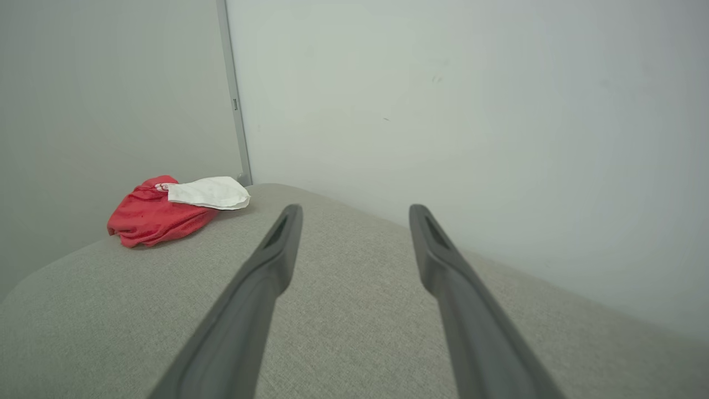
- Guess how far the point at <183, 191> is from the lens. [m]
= 0.462
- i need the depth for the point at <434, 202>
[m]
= 0.617
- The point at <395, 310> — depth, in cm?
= 31.4
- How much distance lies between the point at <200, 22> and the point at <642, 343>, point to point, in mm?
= 1173
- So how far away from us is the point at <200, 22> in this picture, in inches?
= 31.5
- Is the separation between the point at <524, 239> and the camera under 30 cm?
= no
